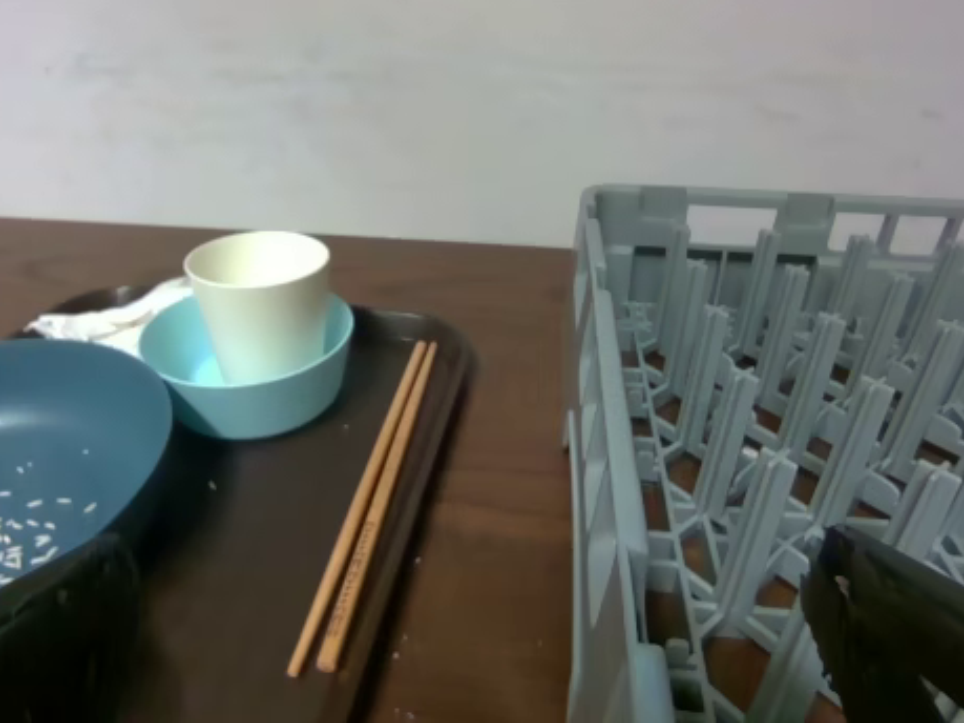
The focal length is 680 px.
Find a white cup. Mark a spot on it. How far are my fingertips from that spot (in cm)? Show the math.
Where the fingertips would meet: at (460, 592), depth ≈ 9.5 cm
White cup: at (280, 299), depth ≈ 34.6 cm
Forward = object depth − fingertip depth = 34.6 − 9.5 = 25.1 cm
Right of the fingertips ≈ -9.2 cm
Down from the fingertips ≈ -5.6 cm
Straight-line distance = √(forward² + right² + down²) = √(25.1² + (-9.2)² + (-5.6)²) = 27.3 cm
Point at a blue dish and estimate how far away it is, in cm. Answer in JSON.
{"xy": [32, 415], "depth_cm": 36.2}
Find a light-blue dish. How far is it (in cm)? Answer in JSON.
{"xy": [227, 410], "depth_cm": 35.2}
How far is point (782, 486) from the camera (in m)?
0.239
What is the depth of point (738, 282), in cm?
47.5
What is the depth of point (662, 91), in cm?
54.3
